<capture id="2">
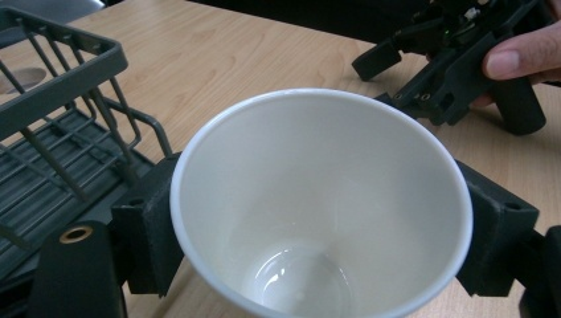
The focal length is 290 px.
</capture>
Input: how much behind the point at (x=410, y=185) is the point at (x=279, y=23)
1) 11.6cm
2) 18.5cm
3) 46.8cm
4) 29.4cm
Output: 4
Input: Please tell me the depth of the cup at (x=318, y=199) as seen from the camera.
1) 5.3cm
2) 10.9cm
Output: 2
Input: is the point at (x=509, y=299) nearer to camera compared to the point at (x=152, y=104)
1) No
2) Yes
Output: 2
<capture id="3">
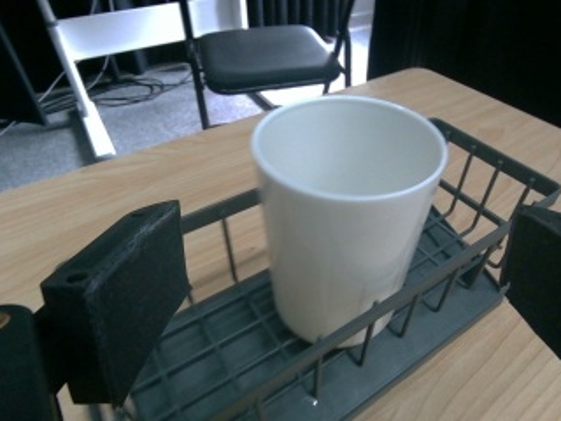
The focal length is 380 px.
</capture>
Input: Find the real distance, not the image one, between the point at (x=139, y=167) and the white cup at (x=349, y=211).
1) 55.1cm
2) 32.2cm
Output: 2
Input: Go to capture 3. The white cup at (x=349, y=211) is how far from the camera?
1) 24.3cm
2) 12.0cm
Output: 2
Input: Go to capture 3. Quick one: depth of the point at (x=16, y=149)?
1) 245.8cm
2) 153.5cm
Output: 2
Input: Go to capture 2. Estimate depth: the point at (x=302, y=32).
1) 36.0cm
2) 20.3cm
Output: 1
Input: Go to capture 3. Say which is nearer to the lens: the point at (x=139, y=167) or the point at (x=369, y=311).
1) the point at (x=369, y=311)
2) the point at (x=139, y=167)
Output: 1
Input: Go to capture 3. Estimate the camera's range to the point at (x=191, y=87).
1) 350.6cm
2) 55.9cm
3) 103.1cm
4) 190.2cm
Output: 4
